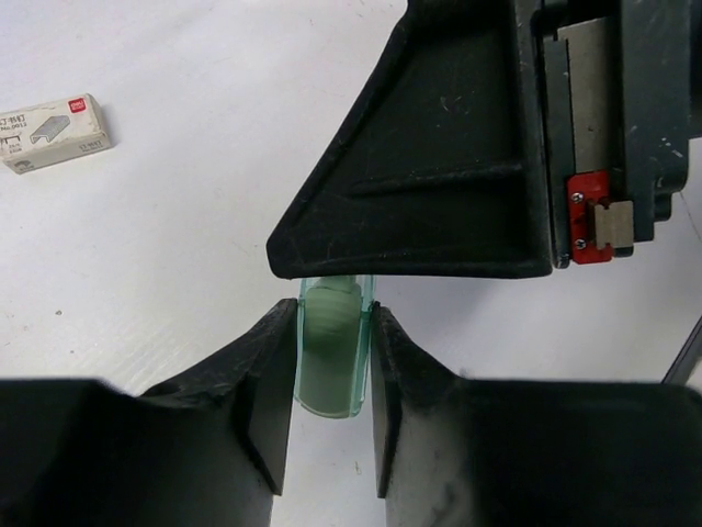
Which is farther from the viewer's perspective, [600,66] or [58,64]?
[58,64]

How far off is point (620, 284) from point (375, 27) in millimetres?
255

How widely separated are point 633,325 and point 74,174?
0.361m

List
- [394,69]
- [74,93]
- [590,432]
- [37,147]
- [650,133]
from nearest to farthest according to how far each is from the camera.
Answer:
1. [590,432]
2. [650,133]
3. [394,69]
4. [37,147]
5. [74,93]

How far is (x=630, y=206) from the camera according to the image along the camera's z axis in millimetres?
84

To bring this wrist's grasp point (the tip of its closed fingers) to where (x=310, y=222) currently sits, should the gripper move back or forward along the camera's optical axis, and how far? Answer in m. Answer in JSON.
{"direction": "back", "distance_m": 0.023}

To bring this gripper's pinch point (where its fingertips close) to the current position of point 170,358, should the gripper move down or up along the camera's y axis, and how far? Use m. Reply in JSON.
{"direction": "down", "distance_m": 0.032}

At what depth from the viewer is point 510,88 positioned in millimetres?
96

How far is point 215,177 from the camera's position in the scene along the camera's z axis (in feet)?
0.870

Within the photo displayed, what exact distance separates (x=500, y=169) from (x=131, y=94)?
263mm

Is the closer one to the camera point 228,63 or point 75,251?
point 75,251

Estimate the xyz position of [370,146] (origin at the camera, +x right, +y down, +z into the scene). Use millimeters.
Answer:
(5, -32, 114)

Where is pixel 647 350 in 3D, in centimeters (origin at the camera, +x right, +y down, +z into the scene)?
(19.2, 5.4, 27.5)

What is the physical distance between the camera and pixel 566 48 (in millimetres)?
86

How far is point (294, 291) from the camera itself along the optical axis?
251 millimetres

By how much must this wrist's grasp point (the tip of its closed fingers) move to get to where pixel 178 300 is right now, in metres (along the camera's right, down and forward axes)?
(-0.090, 0.002, 0.089)

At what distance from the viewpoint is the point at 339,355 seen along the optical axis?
0.141 metres

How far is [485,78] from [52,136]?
9.70 inches

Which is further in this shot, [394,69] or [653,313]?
[653,313]

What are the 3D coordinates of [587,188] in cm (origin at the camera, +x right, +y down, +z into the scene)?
(5.0, -1.7, 9.1)

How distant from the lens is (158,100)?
27.5 centimetres

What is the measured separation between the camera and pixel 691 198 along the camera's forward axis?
12.68 inches

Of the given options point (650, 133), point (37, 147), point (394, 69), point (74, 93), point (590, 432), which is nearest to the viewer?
point (590, 432)

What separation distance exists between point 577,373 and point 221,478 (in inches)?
10.09

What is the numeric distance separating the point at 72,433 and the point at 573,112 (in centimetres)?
9.9

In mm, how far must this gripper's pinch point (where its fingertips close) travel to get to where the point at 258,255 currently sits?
118

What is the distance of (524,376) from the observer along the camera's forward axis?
25.7 centimetres
